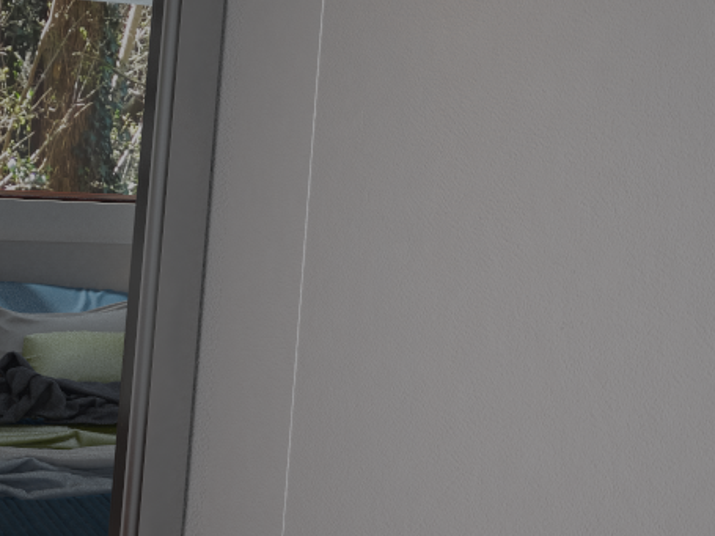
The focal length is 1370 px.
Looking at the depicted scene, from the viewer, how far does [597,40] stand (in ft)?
2.78

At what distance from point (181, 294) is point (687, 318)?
0.73 m

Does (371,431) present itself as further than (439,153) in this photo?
Yes

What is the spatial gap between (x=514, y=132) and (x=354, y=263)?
0.82 feet

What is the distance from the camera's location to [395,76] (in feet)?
3.53

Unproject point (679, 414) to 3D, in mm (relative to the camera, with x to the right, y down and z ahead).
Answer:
(176, 77, 790)

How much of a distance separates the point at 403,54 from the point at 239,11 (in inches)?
13.7

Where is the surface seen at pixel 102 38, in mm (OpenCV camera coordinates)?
(-1050, -934, 5552)

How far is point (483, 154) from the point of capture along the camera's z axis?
965mm

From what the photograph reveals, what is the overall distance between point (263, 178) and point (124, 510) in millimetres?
391

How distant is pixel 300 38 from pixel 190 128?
0.21 m

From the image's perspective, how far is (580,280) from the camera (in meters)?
0.87

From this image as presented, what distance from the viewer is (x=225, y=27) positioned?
140 centimetres

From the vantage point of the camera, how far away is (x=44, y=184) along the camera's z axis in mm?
5535

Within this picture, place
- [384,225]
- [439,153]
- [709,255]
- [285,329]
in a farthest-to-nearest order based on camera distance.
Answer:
[285,329], [384,225], [439,153], [709,255]

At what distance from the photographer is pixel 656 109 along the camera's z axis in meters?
0.80

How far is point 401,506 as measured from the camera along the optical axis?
3.49 feet

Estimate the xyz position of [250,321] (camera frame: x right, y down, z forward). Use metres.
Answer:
(-0.10, 0.05, 1.32)

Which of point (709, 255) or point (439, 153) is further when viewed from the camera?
point (439, 153)

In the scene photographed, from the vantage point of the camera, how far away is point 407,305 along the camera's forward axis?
1058mm

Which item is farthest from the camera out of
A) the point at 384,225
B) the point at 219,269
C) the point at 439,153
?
the point at 219,269

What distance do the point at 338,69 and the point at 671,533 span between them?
0.51 metres

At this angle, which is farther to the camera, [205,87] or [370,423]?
[205,87]
